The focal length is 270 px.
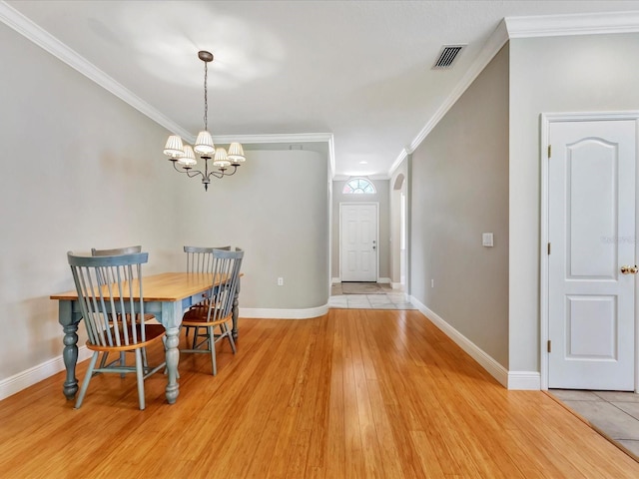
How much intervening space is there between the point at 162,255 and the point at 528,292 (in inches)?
158

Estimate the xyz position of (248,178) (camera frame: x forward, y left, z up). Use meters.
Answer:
(3.93, 1.05, 0.90)

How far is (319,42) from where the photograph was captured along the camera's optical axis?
218 centimetres

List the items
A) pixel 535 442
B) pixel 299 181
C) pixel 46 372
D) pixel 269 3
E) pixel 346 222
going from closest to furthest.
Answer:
pixel 535 442
pixel 269 3
pixel 46 372
pixel 299 181
pixel 346 222

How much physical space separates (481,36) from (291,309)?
11.7ft

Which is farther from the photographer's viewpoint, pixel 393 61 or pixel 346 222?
pixel 346 222

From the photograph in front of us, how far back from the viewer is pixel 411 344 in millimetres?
2893

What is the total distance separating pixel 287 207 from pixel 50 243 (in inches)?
97.7

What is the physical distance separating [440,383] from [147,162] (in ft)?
12.9

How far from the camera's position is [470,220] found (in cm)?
262

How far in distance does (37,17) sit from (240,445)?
10.6 ft

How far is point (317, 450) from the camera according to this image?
1.43 meters

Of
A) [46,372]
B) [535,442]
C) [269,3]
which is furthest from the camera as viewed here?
[46,372]

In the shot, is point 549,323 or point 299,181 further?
point 299,181

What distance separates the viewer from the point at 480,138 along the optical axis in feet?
7.98

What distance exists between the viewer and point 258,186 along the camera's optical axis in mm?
3926

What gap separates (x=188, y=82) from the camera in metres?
2.74

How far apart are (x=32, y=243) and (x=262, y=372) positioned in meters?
2.06

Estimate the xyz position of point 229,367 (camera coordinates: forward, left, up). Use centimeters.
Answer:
(236, 80, -113)

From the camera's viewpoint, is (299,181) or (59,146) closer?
(59,146)

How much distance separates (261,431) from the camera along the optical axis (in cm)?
157

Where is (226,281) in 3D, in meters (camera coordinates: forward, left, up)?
(2.36, 0.82, -0.37)

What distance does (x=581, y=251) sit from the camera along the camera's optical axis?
6.46 ft
